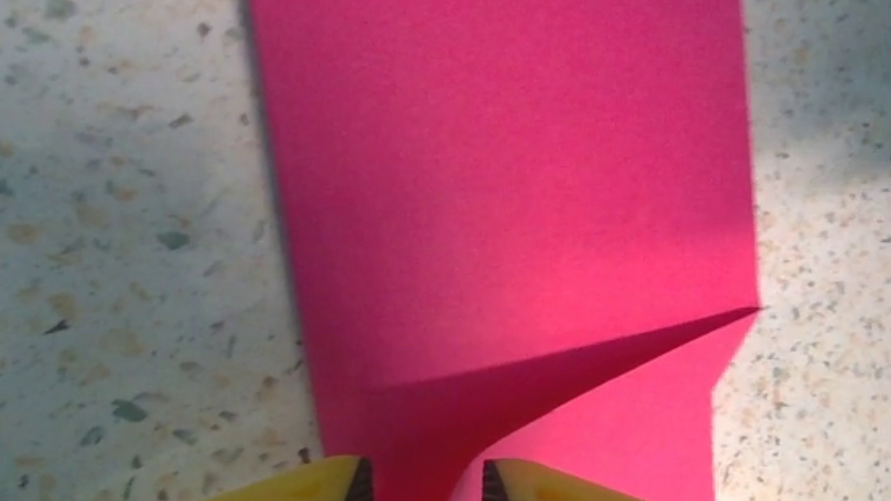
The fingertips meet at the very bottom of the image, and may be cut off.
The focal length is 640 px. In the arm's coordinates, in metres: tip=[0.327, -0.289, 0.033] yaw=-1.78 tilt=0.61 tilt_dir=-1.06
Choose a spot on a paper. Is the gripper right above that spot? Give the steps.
Paper: at (501, 59)
Where the gripper would land: (374, 440)
Offset right in the picture ~ 0.025 m
Offset up in the picture ~ 0.068 m
Picture right, in the arm's axes = (cos(yaw), sin(yaw)) = (cos(-1.78), sin(-1.78)) = (-0.208, -0.978)
Picture up, in the arm's axes = (-sin(yaw), cos(yaw)) = (0.978, -0.208)
Move = offset right * picture right + offset up * picture up = 0.025 * (-0.208, -0.978) + 0.068 * (0.978, -0.208) = (0.061, -0.039) m
New position = tip + move = (0.327, -0.289) + (0.061, -0.039) = (0.388, -0.328) m
Distance to move = sqrt(0.061**2 + (-0.039)**2) = 0.072 m
Lined up (within 0.02 m)? 0.072 >= 0.02, so no
